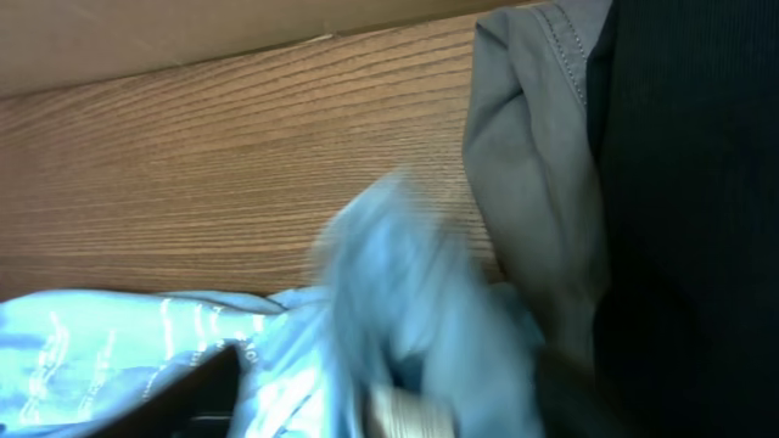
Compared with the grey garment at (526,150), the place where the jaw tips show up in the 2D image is lower.
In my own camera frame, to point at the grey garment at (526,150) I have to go up.
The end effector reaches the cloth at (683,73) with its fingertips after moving 7.3 centimeters to the right, 6.3 centimeters up and 3.1 centimeters forward.
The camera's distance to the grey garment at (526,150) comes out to 18.6 centimeters.
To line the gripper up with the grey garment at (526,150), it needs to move 6.6 centimeters to the right.
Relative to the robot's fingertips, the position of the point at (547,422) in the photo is lower.
